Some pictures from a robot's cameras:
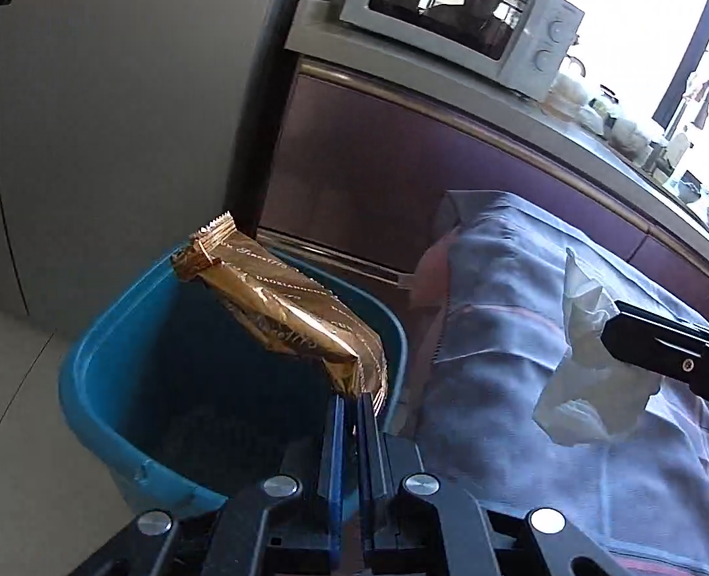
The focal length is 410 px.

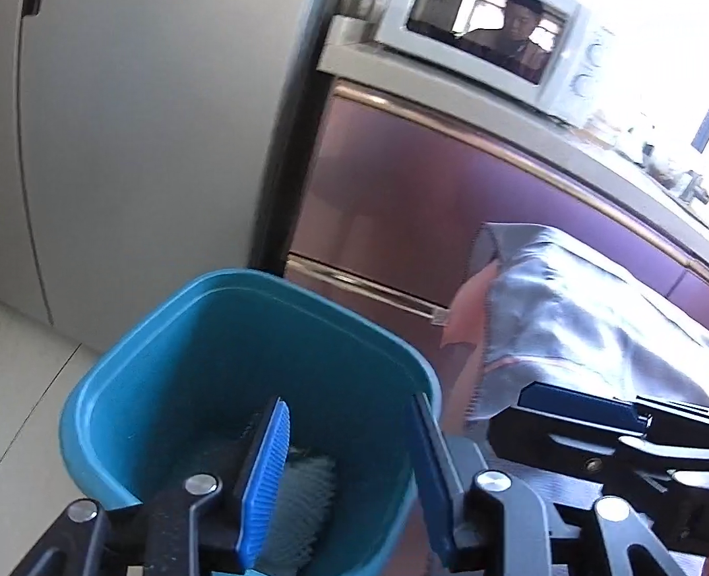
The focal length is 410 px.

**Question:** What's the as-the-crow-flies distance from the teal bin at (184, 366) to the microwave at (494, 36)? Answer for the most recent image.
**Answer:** 73.0 cm

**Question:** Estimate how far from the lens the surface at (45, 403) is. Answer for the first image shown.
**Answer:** 71.9 cm

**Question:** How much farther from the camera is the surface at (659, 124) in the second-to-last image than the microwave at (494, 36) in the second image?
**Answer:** 45.8 cm

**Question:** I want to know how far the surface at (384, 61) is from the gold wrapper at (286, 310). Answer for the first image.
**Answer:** 53.4 cm

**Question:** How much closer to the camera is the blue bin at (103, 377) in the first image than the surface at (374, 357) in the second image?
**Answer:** 6.8 cm

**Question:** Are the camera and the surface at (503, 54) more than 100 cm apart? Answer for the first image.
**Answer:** no

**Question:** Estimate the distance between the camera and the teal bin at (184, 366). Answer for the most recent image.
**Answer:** 28.7 cm

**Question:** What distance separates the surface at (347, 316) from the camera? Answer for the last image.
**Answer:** 28.7 cm

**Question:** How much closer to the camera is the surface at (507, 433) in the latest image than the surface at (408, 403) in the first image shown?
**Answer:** 14.1 cm

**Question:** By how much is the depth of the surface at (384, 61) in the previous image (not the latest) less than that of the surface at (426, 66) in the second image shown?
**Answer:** 9.8 cm

